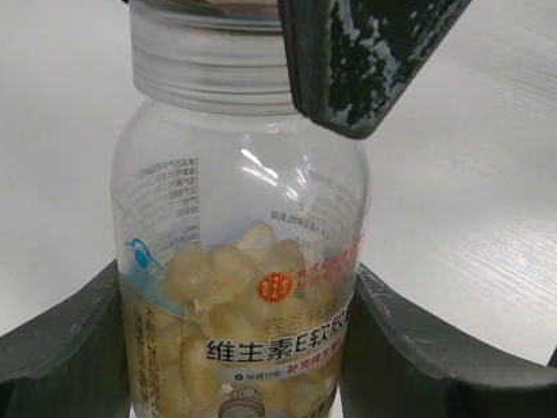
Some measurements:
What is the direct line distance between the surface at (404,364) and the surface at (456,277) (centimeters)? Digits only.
37.1

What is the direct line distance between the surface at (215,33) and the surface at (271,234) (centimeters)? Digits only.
3.5

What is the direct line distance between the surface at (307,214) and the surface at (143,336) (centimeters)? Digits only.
4.3

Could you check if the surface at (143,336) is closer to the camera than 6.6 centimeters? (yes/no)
no

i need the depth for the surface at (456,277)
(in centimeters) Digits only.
42.8

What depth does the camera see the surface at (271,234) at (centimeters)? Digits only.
9.2

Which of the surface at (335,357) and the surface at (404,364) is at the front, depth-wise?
surface at (404,364)

